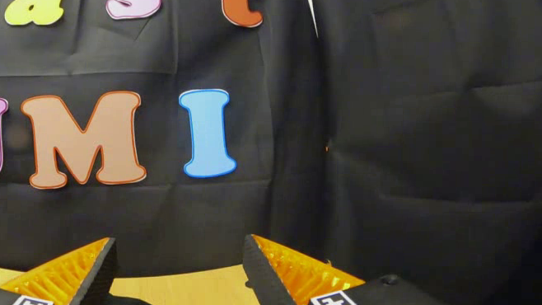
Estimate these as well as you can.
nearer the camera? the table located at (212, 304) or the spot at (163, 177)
table located at (212, 304)

